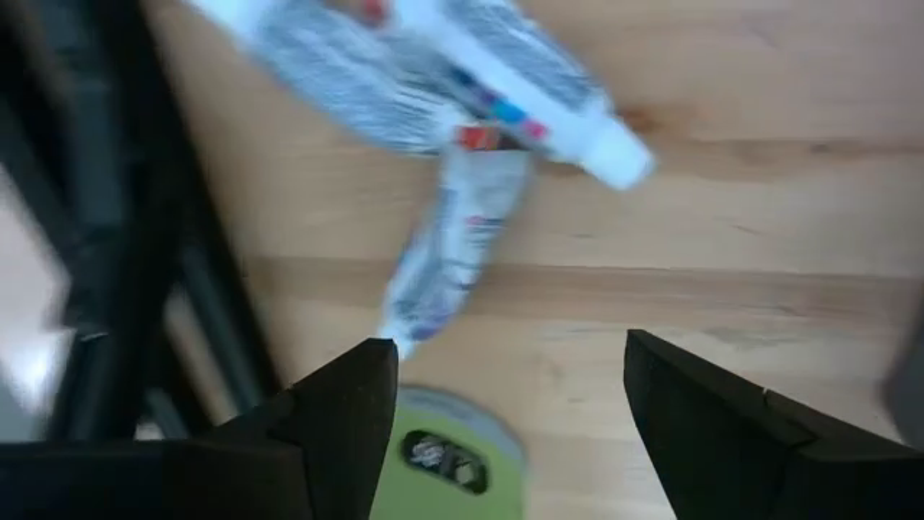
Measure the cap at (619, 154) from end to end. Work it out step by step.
Real size ≈ 1.6 cm
Endpoints: (597, 177), (637, 137)
Size in pixels = √((637 - 597)² + (177 - 137)²) = 57 px
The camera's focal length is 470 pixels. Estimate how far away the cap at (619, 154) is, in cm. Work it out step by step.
Depth = focal length × real size / size in pixels = 470 × 1.6 / 57 = 13.2 cm
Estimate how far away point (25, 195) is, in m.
0.174
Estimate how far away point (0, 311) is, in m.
0.283
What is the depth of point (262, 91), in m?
0.174
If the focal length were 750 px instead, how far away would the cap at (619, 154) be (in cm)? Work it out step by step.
Depth = focal length × real size / size in pixels = 750 × 1.6 / 57 = 21.1 cm
